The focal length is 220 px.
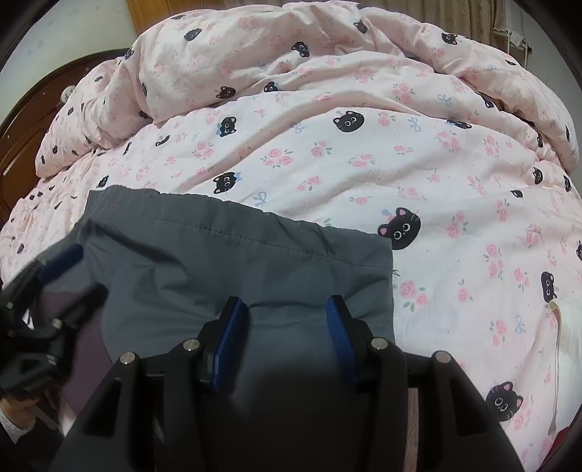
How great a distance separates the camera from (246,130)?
9.51 inches

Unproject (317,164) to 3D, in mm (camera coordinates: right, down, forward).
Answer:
(29, -73, 194)

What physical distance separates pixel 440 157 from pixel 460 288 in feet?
0.424

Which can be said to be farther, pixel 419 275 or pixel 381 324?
pixel 419 275

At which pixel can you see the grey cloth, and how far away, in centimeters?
(255,276), 11.7 centimeters

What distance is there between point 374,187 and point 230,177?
0.450ft

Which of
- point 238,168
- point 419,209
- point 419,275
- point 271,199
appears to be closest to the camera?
point 419,275

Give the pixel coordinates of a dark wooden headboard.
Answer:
(29,123)

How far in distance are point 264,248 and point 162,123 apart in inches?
14.72

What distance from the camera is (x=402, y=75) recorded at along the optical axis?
183 millimetres

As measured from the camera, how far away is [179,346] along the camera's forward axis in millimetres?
71

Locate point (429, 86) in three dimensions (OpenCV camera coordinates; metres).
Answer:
(0.165, -0.182, 0.169)

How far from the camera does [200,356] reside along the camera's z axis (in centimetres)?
6.9

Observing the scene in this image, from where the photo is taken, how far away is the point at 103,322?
0.358 feet

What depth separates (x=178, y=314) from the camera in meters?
0.115

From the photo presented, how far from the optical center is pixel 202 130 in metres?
0.271

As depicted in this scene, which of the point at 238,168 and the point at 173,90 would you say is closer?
the point at 238,168

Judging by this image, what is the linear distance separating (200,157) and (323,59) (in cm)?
22.1

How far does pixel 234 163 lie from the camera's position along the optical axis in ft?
0.729
